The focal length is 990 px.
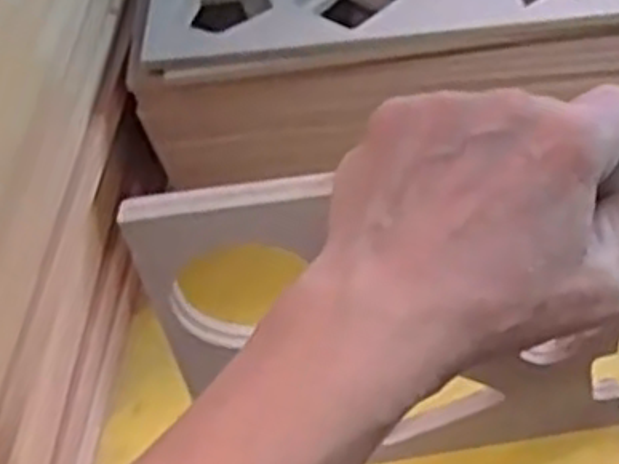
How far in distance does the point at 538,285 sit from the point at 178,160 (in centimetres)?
29.7

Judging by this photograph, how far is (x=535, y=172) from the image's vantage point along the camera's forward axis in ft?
1.02

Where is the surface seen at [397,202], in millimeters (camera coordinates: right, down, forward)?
(29, -9, 317)

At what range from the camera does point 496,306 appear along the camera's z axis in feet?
0.98

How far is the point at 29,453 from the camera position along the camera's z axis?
42.1 centimetres

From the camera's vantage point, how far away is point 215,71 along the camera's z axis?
0.53 m

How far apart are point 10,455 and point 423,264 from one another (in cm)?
19.4

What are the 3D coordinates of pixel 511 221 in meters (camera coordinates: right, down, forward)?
(0.063, -0.003, 0.306)

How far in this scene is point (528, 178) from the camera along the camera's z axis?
0.31 metres

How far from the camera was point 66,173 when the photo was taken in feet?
1.60

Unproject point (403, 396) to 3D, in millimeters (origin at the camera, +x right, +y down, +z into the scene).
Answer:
(27, 47, 279)

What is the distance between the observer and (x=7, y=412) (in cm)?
40.3

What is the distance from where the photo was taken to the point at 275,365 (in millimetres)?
281

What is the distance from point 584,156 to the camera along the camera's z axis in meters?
0.32

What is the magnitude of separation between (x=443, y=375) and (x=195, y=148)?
0.972 ft

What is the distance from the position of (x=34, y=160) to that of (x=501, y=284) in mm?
237
